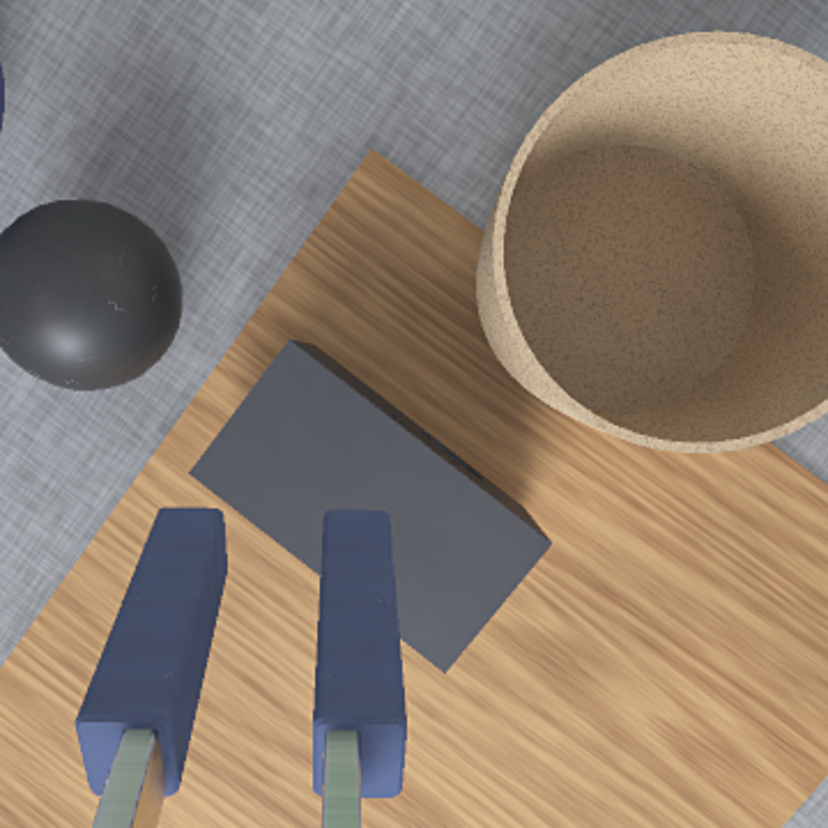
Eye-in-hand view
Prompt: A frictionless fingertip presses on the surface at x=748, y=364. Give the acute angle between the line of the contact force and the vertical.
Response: Approximately 87 deg.

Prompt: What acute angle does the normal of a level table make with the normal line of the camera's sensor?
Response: Approximately 4 deg.

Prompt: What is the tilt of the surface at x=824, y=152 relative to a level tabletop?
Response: Approximately 89 deg.

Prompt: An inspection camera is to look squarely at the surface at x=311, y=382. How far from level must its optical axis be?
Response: Approximately 90 deg.

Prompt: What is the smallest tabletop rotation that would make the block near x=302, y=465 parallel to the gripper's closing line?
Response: Approximately 37 deg.

